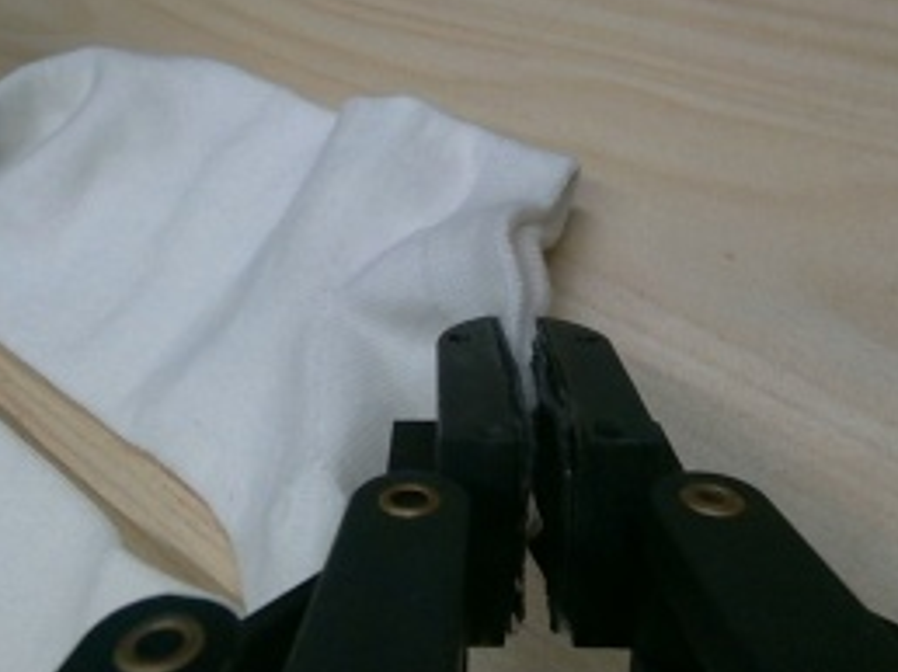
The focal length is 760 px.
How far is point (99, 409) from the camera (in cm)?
14.4
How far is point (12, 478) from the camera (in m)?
0.139
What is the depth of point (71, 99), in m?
0.182
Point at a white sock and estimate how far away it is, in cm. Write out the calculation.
Pixel: (221, 245)
Edges: (81, 402), (384, 99)
Apparent size = √((384 − 81)² + (402 − 99)²) = 429 px
Physical size ≈ 8.3 cm
Depth = focal length × physical size / apparent size = 760 × 8.3 / 429 = 14.7 cm
